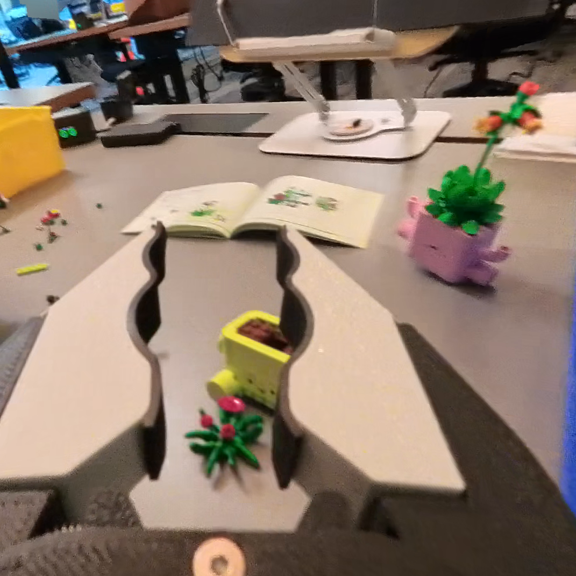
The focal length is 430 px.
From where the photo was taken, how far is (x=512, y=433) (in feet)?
0.253

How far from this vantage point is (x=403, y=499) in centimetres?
6.6

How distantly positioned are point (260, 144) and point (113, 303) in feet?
1.936

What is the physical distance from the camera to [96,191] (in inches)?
22.79

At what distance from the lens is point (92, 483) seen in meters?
0.062

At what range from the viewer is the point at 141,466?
2.81 inches

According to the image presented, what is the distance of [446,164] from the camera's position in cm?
50.0

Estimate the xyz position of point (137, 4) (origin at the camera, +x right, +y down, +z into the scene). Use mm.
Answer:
(-815, -1528, 2151)

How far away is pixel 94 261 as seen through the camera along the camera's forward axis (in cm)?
42.7

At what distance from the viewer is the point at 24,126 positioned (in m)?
0.588

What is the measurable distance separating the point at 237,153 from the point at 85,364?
0.586m

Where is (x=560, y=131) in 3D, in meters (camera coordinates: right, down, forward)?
(0.294, -0.176, 0.525)

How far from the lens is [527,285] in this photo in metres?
0.329

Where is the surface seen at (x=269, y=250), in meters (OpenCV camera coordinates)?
(-0.021, -0.036, 0.405)
